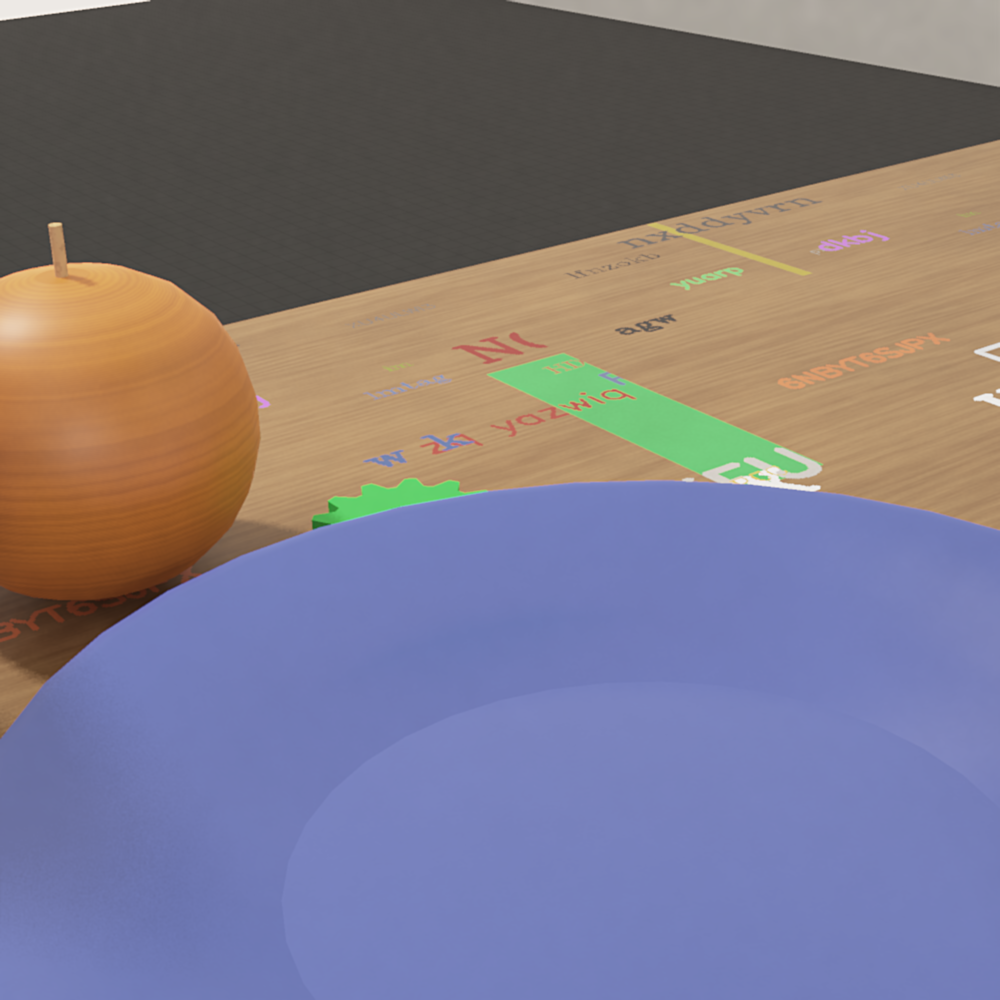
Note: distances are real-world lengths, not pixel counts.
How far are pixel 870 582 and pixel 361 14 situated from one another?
4504 millimetres

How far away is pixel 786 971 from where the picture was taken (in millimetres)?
253

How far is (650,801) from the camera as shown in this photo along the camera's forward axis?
0.291 metres

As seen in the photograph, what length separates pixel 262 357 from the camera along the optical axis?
499 mm

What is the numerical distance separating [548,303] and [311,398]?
0.095m

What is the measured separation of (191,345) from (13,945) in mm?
144

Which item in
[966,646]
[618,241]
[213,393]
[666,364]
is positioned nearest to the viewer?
[966,646]

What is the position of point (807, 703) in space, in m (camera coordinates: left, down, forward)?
(-0.053, 0.035, 0.317)

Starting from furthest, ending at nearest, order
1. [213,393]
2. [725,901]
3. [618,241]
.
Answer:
[618,241]
[213,393]
[725,901]

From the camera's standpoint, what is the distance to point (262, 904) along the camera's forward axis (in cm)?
26.8

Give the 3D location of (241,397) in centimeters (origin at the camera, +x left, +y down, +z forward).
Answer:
(5.1, -2.0, 35.7)

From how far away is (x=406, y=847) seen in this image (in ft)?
0.925

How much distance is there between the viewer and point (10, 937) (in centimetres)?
23.4

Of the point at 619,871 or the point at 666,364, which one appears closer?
the point at 619,871

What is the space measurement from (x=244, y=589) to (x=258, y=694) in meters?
0.023

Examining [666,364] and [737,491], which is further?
[666,364]

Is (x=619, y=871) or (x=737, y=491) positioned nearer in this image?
(x=619, y=871)

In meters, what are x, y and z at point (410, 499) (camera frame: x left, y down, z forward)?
(0.019, 0.000, 0.388)

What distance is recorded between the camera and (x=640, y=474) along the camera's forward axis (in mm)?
419

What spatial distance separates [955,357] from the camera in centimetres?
48.3

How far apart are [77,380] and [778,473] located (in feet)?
0.541

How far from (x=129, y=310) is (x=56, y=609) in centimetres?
6.5

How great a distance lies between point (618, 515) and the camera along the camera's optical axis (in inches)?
13.76
